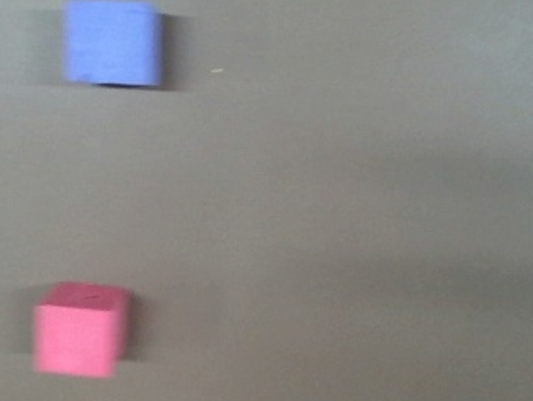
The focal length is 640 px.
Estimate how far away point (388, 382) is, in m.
0.583
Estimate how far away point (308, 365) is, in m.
0.581
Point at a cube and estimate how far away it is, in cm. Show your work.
Pixel: (113, 36)
Opposite edges: (66, 43), (159, 43)
Span in pixels = 159 - 66 = 93 px
Physical span ≈ 6.9 cm
Depth = focal length * physical span / span in pixels = 640 * 6.9 / 93 = 47.5 cm
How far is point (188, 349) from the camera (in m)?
0.580
